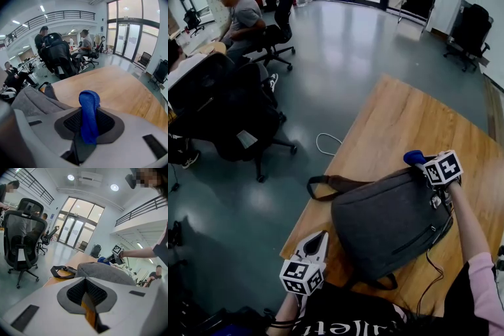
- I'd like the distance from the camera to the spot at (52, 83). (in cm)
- Roughly 151.1 cm from the viewpoint.
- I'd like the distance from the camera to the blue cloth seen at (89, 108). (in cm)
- Roughly 9.0 cm from the viewpoint.
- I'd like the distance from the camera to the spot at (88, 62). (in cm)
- Roughly 195.5 cm from the viewpoint.
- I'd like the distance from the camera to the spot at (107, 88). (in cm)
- Roughly 26.8 cm from the viewpoint.
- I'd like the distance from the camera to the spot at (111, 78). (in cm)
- Roughly 32.1 cm from the viewpoint.
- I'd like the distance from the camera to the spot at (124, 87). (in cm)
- Roughly 25.4 cm from the viewpoint.
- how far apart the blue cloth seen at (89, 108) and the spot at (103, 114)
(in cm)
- approx 2.8 cm
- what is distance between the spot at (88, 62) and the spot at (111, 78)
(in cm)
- My estimate is 184.5 cm.
